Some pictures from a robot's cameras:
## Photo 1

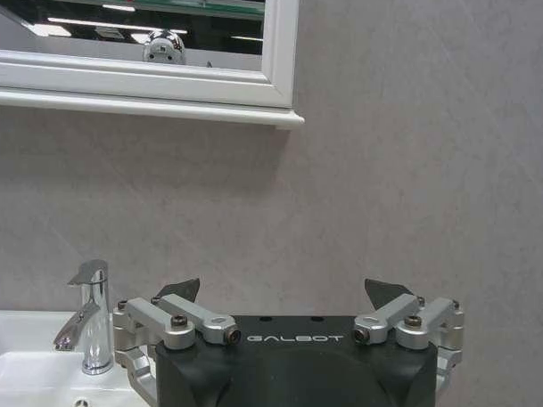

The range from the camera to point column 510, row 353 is 738 mm.
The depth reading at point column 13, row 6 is 485 mm.
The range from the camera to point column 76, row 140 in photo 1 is 596 mm.
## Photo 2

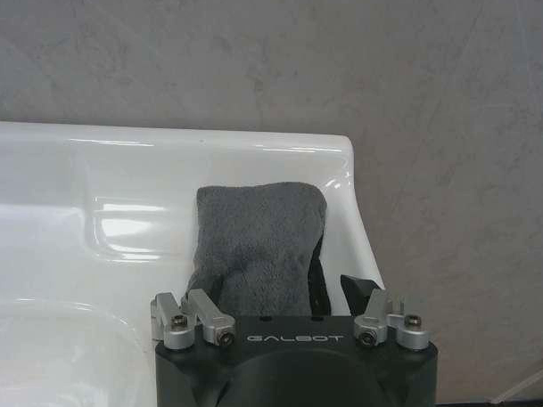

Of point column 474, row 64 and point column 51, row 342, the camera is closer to point column 51, row 342.
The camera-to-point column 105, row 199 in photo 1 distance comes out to 616 mm.
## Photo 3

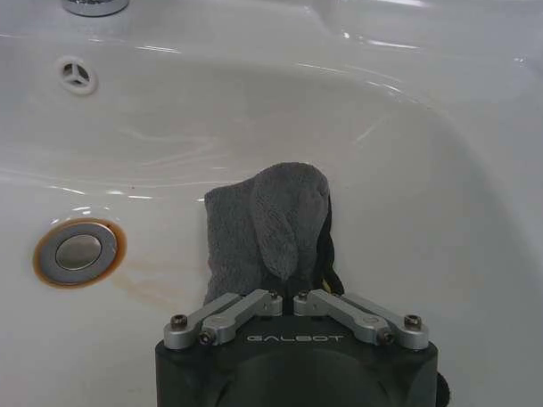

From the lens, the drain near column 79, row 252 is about 265 mm away.
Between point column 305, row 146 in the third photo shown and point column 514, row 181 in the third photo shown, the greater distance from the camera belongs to point column 305, row 146 in the third photo shown.
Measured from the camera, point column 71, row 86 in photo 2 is 260 mm away.
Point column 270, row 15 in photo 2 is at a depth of 240 mm.
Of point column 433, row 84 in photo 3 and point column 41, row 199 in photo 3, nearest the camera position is point column 433, row 84 in photo 3.
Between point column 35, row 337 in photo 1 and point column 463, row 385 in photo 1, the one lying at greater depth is point column 463, row 385 in photo 1.
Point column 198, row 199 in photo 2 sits 250 mm from the camera.
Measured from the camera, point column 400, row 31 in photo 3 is 273 mm away.
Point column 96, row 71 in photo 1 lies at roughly 479 mm from the camera.
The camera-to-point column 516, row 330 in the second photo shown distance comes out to 602 mm.
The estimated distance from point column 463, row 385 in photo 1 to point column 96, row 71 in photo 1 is 911 mm.
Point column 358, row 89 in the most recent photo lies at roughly 249 mm from the camera.
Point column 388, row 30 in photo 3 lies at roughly 273 mm from the camera.
